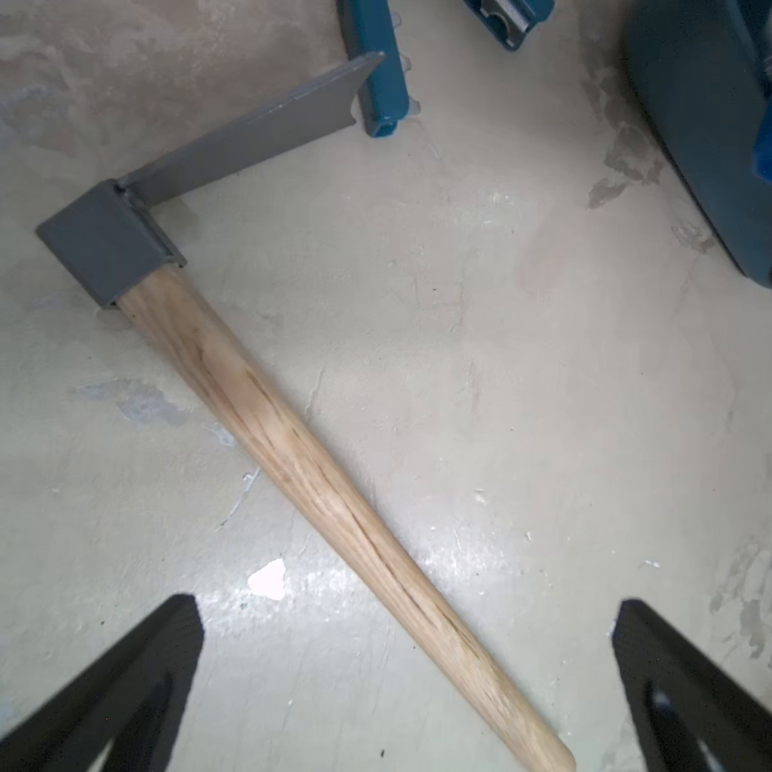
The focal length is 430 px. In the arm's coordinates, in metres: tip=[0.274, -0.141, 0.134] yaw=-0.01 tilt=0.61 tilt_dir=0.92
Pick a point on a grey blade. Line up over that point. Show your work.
Grey blade: at (310, 121)
Spot straight below the gripper: (327, 504)
Error right in the image ≈ -0.008 m
Error up in the image ≈ 0.147 m
Image right, in the arm's axes = (cos(yaw), sin(yaw)) = (cos(-0.01), sin(-0.01)) = (1.000, -0.010)
Image up, in the arm's axes = (-sin(yaw), cos(yaw)) = (0.010, 1.000)
Move = error right · image right + error up · image up = -0.008 · (1.000, -0.010) + 0.147 · (0.010, 1.000) = (-0.007, 0.147) m
Target = tip + move = (0.274, -0.141) + (-0.007, 0.147) = (0.267, 0.006) m
Distance to move = √((-0.007)² + 0.147²) = 0.147 m
Already lined up (within 0.02 m)? 0.147 ≥ 0.02, so no
